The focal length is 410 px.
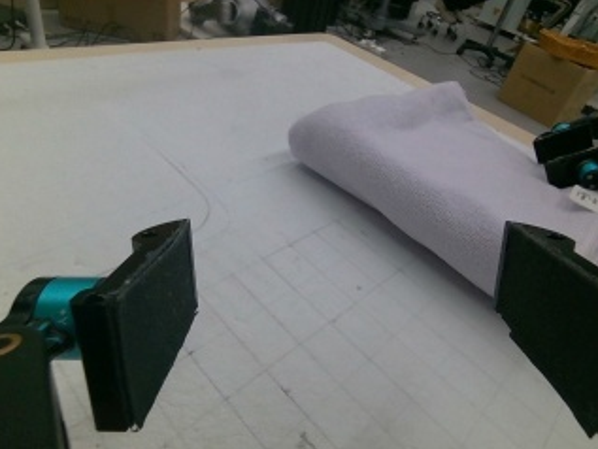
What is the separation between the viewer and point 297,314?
0.19 metres

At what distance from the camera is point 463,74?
9.679ft

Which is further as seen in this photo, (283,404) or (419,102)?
(419,102)

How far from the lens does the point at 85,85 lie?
1.018ft

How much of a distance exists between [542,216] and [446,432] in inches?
5.47

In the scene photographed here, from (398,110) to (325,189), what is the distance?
0.08 m

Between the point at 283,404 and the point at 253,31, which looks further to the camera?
the point at 253,31

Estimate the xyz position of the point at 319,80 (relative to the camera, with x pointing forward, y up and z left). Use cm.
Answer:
(42.4, 15.0, -2.2)

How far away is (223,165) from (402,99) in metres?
0.14

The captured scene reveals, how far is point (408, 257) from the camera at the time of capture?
0.773 ft

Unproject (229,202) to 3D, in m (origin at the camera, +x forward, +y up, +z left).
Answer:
(0.240, 0.013, 0.041)

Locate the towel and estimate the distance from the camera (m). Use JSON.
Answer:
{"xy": [442, 176], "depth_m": 0.236}

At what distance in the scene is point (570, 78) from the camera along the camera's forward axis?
2306 mm

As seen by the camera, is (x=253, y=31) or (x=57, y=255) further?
(x=253, y=31)

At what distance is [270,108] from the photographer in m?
0.35

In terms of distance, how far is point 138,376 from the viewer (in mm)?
69

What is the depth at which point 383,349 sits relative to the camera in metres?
0.18

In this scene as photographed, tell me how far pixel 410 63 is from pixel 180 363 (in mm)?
3097
